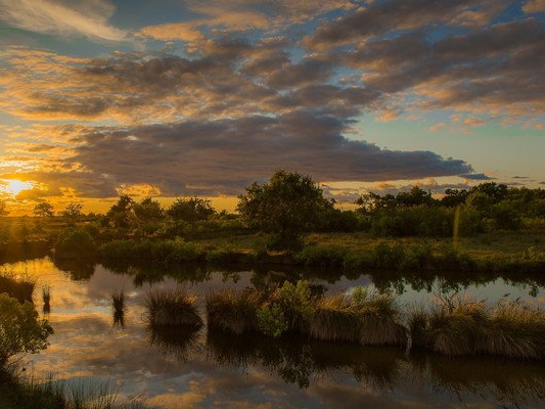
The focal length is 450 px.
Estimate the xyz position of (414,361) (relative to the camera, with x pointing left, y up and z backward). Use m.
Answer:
(-4.88, -5.40, -15.47)

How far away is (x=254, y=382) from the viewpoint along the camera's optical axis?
13.8 meters

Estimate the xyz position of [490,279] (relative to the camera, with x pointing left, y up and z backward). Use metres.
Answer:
(-16.16, -5.59, -33.56)

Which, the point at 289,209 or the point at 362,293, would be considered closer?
the point at 362,293

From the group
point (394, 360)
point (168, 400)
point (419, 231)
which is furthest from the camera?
point (419, 231)

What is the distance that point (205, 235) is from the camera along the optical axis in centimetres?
6528

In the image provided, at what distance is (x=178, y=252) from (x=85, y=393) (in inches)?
1343

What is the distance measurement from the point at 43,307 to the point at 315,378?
16.3 m

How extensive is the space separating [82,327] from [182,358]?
6.41 m

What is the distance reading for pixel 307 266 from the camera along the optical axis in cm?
4171

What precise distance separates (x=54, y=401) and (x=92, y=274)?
94.6 ft

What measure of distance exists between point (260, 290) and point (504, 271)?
25464mm

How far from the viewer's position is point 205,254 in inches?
1840

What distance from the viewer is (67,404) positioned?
10106 mm

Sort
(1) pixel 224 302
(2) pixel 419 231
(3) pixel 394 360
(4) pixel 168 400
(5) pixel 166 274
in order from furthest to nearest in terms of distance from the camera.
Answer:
(2) pixel 419 231 → (5) pixel 166 274 → (1) pixel 224 302 → (3) pixel 394 360 → (4) pixel 168 400

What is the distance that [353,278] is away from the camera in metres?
34.8

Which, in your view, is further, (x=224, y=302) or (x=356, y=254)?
(x=356, y=254)

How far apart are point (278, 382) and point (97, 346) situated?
24.6ft

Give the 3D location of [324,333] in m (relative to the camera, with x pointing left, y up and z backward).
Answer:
(-2.03, -5.05, -17.46)

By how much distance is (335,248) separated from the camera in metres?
43.7

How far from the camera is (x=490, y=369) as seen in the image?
580 inches

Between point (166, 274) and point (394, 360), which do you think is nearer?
point (394, 360)

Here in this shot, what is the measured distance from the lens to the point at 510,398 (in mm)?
12799
